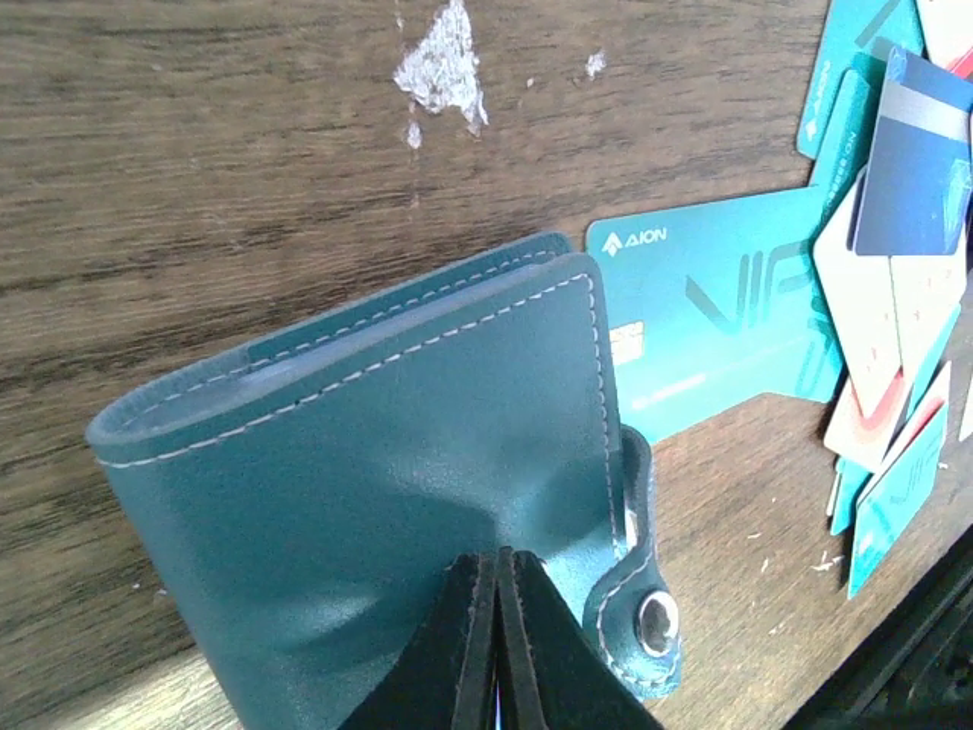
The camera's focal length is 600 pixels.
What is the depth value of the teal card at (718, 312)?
14.4 cm
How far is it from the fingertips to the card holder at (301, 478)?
3.9 cm
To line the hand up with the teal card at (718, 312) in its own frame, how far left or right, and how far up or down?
right 5.4 cm, up 2.4 cm
